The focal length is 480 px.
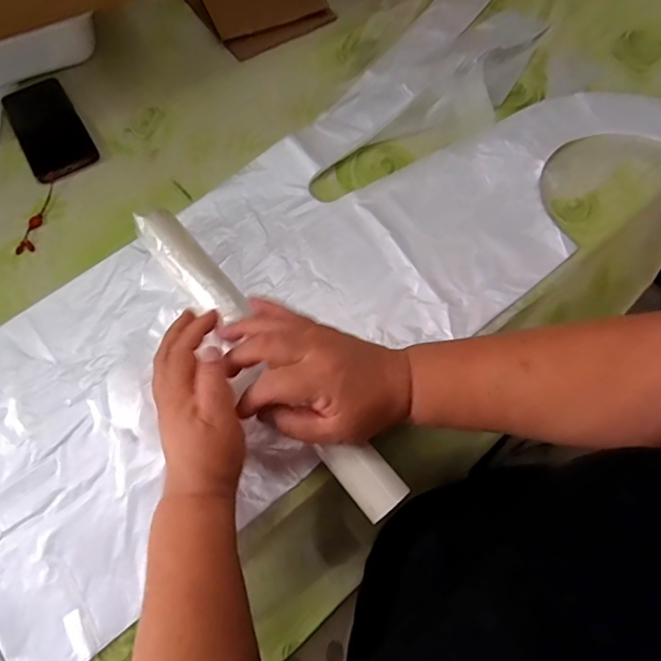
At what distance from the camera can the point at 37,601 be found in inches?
14.18

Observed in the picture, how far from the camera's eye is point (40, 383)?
1.429 feet

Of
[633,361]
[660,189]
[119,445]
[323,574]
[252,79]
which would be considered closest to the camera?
[633,361]

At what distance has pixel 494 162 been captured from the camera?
55.1 cm

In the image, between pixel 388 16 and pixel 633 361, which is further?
pixel 388 16

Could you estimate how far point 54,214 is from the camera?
52.2 centimetres

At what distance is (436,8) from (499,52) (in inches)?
4.28

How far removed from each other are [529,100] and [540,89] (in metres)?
0.023

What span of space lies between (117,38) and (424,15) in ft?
1.364

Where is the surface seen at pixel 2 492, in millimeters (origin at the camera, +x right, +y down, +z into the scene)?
(-288, 143, 396)

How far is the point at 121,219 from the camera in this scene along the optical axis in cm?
52.0

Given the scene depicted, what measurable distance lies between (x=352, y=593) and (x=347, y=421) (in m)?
0.228

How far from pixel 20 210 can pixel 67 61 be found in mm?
230

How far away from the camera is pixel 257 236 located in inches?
20.29

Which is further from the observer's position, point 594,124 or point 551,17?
point 551,17

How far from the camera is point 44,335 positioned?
1.506 feet

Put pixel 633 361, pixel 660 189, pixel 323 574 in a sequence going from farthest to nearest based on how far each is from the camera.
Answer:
pixel 660 189, pixel 323 574, pixel 633 361

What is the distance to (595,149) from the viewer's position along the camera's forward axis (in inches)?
22.45

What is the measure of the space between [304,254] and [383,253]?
0.083 metres

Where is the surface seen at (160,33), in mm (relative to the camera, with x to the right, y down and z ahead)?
(-236, -409, 655)

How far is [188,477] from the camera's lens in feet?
1.088

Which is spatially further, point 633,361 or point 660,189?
point 660,189

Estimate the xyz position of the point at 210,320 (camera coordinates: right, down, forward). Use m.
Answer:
(-0.101, -0.008, 0.393)
